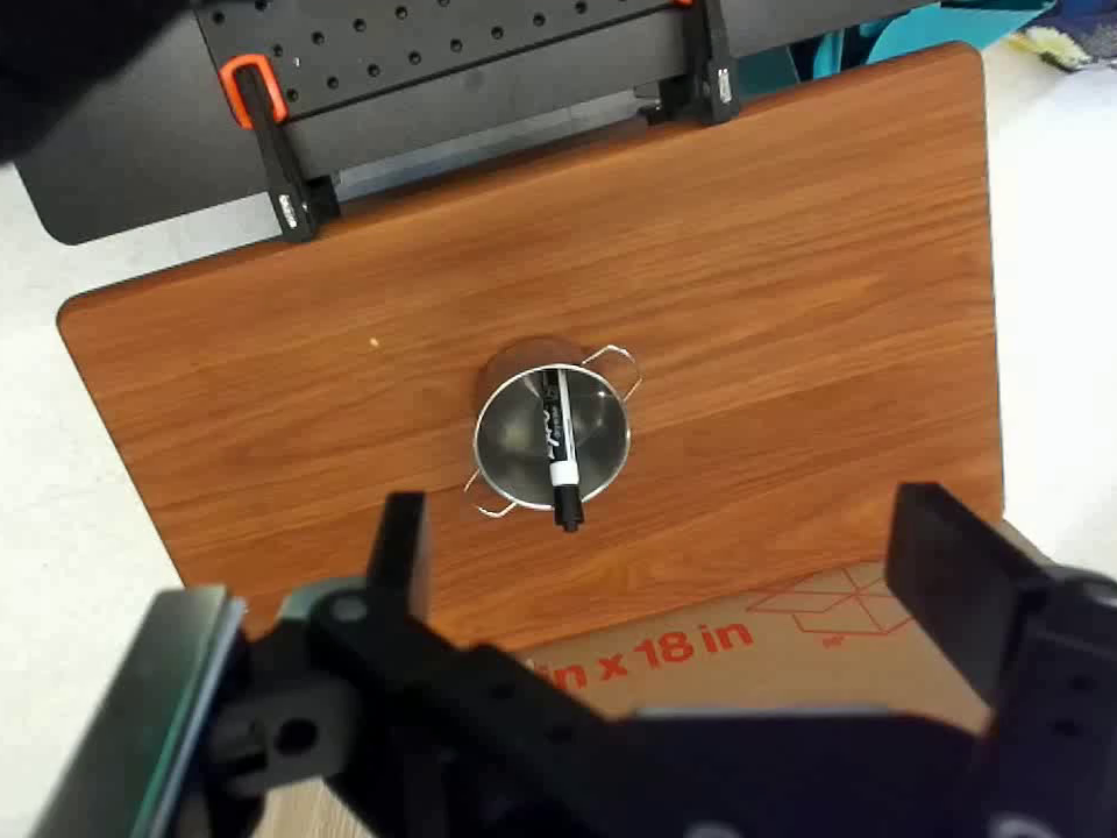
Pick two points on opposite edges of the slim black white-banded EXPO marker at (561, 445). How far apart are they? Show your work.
Real size ≈ 10.4 cm
Endpoints: (553, 369), (570, 531)
Size in pixels = √((570 − 553)² + (531 − 369)²) = 163 px
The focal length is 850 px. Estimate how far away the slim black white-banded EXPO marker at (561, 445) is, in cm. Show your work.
Depth = focal length × real size / size in pixels = 850 × 10.4 / 163 = 54.2 cm
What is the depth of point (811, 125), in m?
0.524
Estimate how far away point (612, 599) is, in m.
0.655
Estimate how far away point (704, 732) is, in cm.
8.6
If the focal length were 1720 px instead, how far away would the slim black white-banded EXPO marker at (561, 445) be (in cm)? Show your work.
Depth = focal length × real size / size in pixels = 1720 × 10.4 / 163 = 109.7 cm
